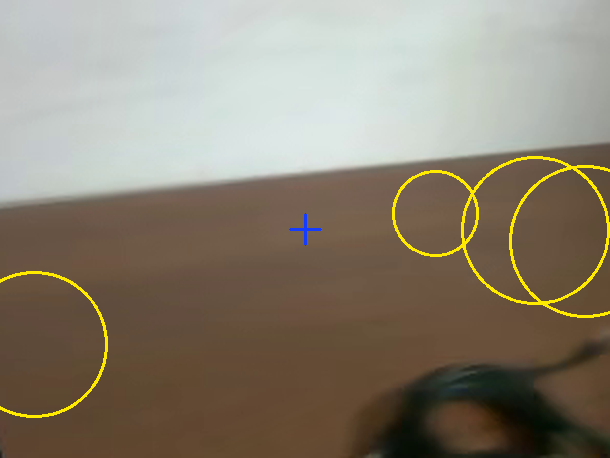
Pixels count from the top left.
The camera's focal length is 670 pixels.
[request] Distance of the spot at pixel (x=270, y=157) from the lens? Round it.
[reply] 67 centimeters
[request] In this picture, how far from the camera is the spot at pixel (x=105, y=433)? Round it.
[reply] 36 centimeters
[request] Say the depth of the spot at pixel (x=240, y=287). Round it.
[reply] 49 centimeters
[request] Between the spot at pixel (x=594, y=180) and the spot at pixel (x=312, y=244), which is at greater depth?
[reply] The spot at pixel (x=594, y=180)
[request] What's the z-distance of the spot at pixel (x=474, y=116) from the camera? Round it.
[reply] 74 centimeters
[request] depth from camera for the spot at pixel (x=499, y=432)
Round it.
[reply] 37 centimeters
